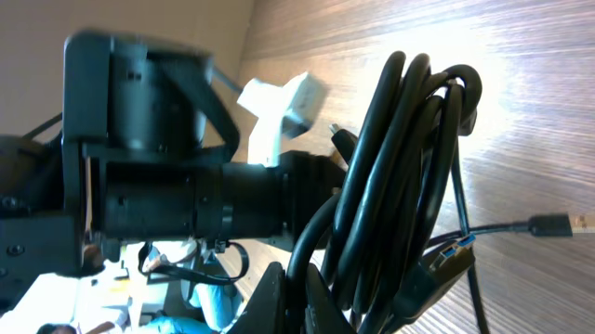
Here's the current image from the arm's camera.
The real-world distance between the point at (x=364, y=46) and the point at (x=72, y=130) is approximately 40.4 cm.
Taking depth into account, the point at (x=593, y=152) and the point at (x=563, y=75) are 7.0 cm apart.
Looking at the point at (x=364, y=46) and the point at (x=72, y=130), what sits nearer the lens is the point at (x=72, y=130).
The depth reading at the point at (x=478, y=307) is 28.2 cm.
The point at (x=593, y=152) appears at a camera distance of 23.6 cm.
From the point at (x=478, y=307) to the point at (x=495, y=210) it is 9.4 cm.
